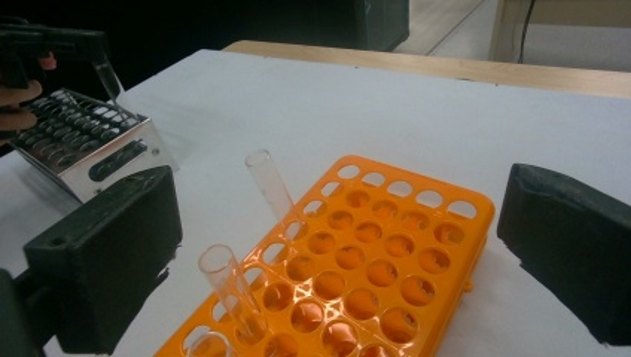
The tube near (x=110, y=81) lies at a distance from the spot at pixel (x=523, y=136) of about 16.4 inches.
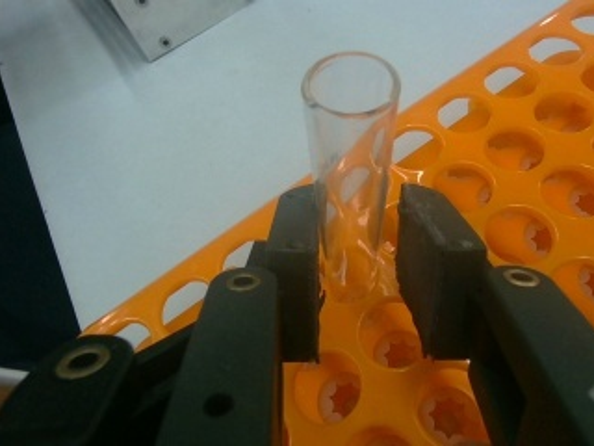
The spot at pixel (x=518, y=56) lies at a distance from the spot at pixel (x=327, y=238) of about 4.5 inches.
